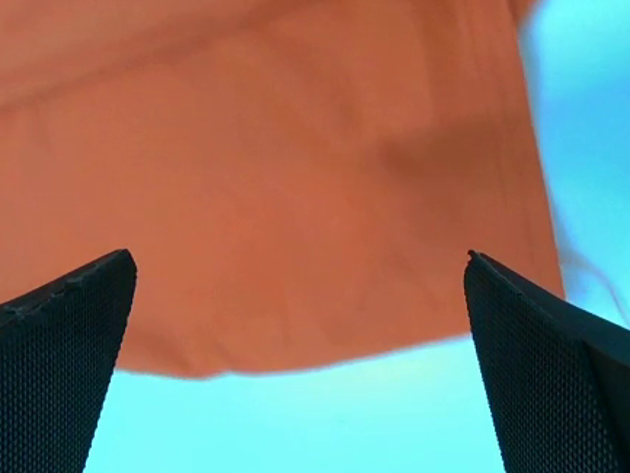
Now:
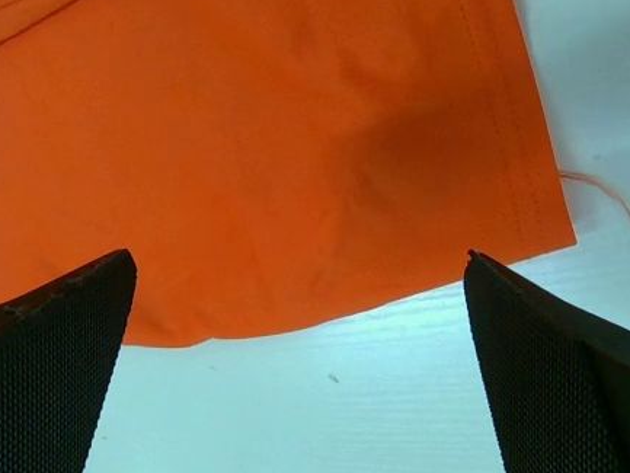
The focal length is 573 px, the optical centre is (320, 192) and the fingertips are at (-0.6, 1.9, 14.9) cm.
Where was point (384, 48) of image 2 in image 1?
[417, 128]
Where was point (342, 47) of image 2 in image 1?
[381, 124]
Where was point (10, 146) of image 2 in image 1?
[54, 180]
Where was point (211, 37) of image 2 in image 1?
[264, 106]
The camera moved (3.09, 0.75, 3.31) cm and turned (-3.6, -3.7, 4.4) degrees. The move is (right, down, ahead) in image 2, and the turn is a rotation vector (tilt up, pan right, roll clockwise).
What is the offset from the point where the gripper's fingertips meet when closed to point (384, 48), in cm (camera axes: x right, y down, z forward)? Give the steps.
Match in image 1: (417, 128)
Lens distortion: small
With the camera's turn undone = (417, 128) rotated by (3.6, 3.7, -4.4) degrees = (450, 81)
Parallax in x = 450 - 384 = 66 px
Pixels from centre = 450 - 320 = 130 px
Depth = (focal length * move right - pixels from centre * move ahead) / parallax = (573 * 3.09 - 130 * 3.31) / 66 = (1770.57 - 430.3) / 66 = 1340.27 / 66 = 20.3 cm
Right of the camera = (x - centre x) * depth / focal length = (384 - 320) * 20.3 / 573 = 2.3 cm
Down from the camera = (y - centre y) * depth / focal length = (48 - 192) * 20.3 / 573 = -5.1 cm
Offset = (right, down, depth) - fingertips = (2.3, -5.1, 20.3) - (-0.6, 1.9, 14.9) = (2.9, -7.0, 5.4) cm
Between the fingers? no
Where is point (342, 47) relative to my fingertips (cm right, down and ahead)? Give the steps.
Match in image 1: (381, 124)
Lens distortion: small
With the camera's turn undone = (381, 124) rotated by (3.6, 3.7, -4.4) degrees = (413, 80)
Parallax in x = 413 - 342 = 71 px
Pixels from centre = 413 - 320 = 93 px
Depth = (focal length * move right - pixels from centre * move ahead) / parallax = (573 * 3.09 - 93 * 3.31) / 71 = (1770.57 - 307.83) / 71 = 1462.74 / 71 = 20.6 cm
Right of the camera = (x - centre x) * depth / focal length = (342 - 320) * 20.6 / 573 = 0.8 cm
Down from the camera = (y - centre y) * depth / focal length = (47 - 192) * 20.6 / 573 = -5.2 cm
Offset = (right, down, depth) - fingertips = (0.8, -5.2, 20.6) - (-0.6, 1.9, 14.9) = (1.4, -7.1, 5.7) cm
Between the fingers? no
